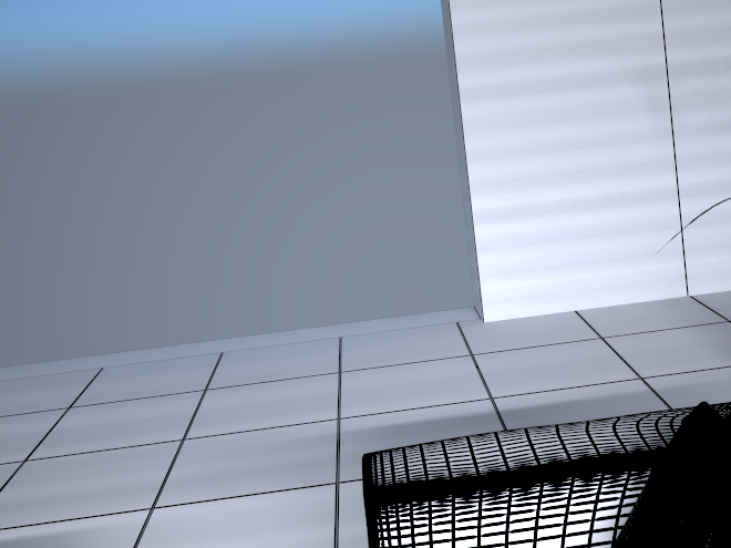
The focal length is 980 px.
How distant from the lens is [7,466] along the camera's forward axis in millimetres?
3890

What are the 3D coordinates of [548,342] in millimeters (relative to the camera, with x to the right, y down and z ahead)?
(847, 314, 4544)

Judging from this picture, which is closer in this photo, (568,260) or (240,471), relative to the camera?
(240,471)

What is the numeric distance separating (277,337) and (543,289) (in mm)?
1420

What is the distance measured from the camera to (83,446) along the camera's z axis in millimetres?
3998

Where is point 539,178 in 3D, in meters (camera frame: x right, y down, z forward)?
(0.88, -0.48, 4.88)

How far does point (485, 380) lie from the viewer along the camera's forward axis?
4.14 m

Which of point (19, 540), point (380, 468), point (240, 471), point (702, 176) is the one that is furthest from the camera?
point (702, 176)

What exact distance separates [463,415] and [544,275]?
4.66ft

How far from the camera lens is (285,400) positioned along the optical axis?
423 centimetres

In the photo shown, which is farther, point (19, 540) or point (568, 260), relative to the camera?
point (568, 260)

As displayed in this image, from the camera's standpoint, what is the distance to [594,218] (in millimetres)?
4927

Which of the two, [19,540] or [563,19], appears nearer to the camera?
[19,540]

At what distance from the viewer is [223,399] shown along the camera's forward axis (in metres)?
4.36

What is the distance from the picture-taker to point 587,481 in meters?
1.88

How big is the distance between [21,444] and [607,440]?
9.42 ft

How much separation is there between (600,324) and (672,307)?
16.9 inches

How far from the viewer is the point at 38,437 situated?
4174mm

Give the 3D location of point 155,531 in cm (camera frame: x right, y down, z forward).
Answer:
(-64, 78, 316)

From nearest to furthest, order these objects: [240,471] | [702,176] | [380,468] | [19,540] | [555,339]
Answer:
[380,468], [19,540], [240,471], [555,339], [702,176]

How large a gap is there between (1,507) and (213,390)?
1.16m

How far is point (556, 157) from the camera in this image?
4859 mm

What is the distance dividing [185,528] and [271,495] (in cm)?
30
